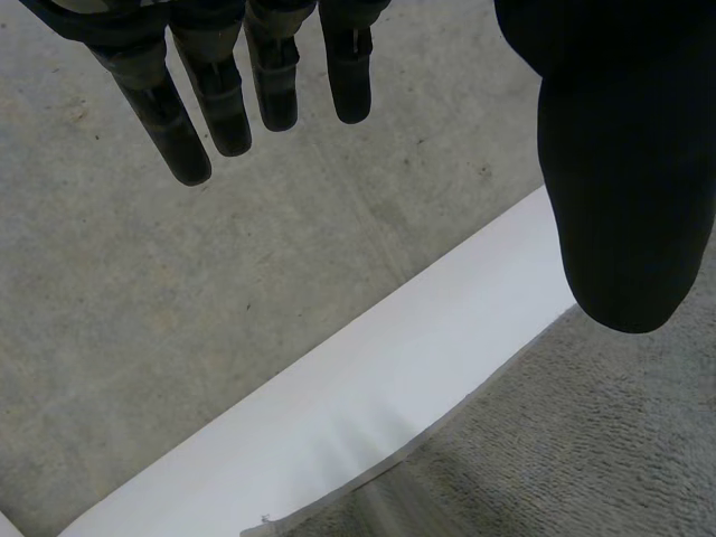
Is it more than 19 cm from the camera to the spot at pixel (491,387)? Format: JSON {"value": true}
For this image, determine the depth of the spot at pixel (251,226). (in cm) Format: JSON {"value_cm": 59.0}
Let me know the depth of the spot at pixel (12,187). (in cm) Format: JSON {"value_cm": 50.1}
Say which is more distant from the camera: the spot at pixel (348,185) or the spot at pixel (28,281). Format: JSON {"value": "spot at pixel (348,185)"}
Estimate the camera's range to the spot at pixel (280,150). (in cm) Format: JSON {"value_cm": 59.8}
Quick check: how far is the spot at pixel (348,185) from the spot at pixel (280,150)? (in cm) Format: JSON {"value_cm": 10.6}
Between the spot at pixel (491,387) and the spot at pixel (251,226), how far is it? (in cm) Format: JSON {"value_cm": 39.5}
